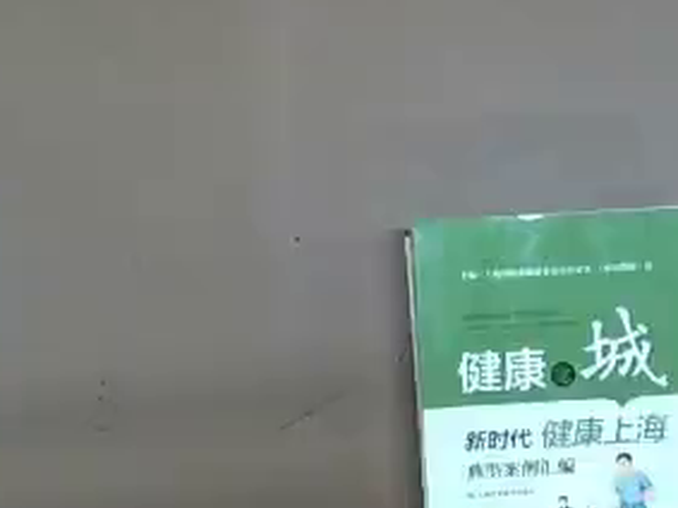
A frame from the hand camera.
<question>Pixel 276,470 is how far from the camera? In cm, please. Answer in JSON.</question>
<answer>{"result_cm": 60.1}</answer>
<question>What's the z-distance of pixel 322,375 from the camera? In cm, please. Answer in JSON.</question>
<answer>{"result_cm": 59.9}</answer>
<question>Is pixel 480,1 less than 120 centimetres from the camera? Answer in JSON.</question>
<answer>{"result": true}</answer>
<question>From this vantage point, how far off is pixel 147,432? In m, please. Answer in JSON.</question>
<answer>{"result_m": 0.609}</answer>
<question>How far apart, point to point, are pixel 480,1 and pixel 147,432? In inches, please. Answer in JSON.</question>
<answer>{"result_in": 13.8}</answer>
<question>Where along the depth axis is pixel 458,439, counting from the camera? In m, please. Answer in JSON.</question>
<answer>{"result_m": 0.551}</answer>
